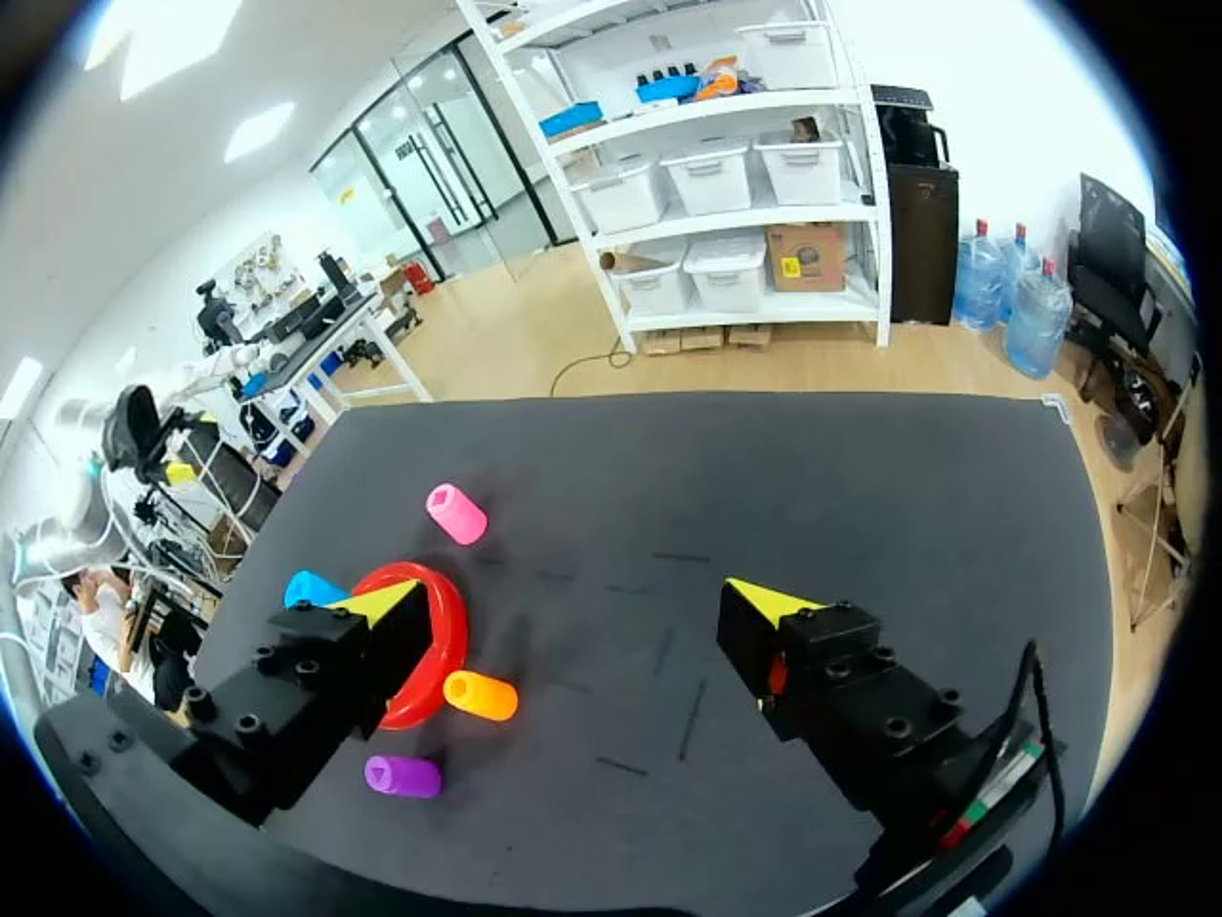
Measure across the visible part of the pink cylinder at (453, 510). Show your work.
True size ≈ 6.3 cm
Edge pixels: (432, 491), (480, 535)
Apparent size = sqrt((480 - 432)^2 + (535 - 491)^2) = 65 px
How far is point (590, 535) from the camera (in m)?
0.34
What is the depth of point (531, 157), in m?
2.88
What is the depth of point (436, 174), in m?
3.20
